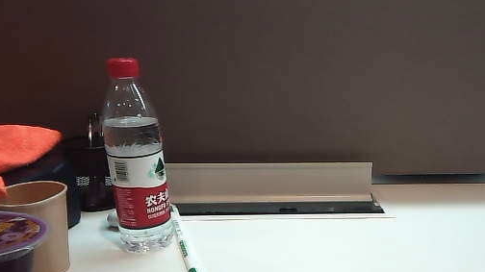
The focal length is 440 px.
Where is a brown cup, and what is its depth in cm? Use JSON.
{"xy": [39, 206], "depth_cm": 45.3}
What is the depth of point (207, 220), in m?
0.641
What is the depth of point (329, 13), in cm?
65.3
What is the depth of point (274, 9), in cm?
64.7
